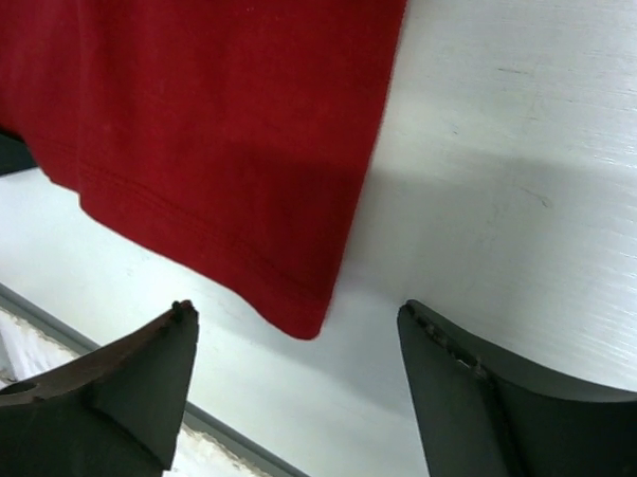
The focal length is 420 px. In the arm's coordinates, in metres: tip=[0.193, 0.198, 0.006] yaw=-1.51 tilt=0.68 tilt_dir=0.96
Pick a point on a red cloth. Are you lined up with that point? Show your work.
Red cloth: pixel (207, 116)
Going straight down, the gripper lands at: (316, 291)
Gap right in the image ≈ -0.046 m
Gap up in the image ≈ 0.063 m
Image right, in the arm's axes = (cos(yaw), sin(yaw)) = (cos(-1.51), sin(-1.51)) = (0.061, -0.998)
Image up, in the arm's axes = (-sin(yaw), cos(yaw)) = (0.998, 0.061)
Move = gap right × image right + gap up × image up = -0.046 × (0.061, -0.998) + 0.063 × (0.998, 0.061) = (0.060, 0.050) m
Target = tip + move = (0.193, 0.198) + (0.060, 0.050) = (0.253, 0.248) m
Length of the move = √(0.060² + 0.050²) = 0.078 m
Lined up (within 0.02 m)? 0.078 ≥ 0.02, so no
